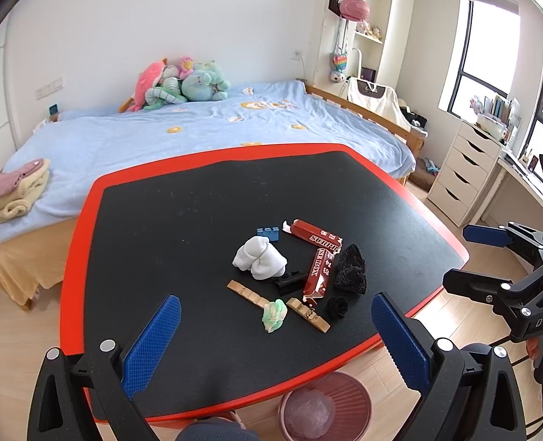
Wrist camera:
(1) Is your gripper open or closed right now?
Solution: My gripper is open.
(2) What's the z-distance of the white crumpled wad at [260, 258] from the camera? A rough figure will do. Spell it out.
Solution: two hundred seventy-five millimetres
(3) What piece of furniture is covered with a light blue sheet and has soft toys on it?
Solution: Bed
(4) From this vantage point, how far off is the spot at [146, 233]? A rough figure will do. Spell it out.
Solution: three hundred twenty-seven millimetres
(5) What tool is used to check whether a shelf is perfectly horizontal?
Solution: A spirit level
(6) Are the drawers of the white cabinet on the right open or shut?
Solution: Shut
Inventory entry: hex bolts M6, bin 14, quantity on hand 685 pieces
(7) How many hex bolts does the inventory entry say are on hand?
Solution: 685 pieces
